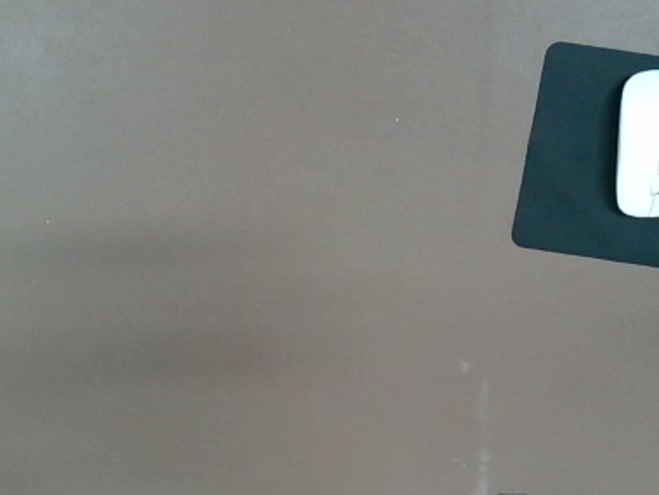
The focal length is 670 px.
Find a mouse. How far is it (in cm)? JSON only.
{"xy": [656, 139], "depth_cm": 50.3}
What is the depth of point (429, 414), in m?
0.588
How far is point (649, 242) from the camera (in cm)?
54.6
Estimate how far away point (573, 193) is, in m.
0.541
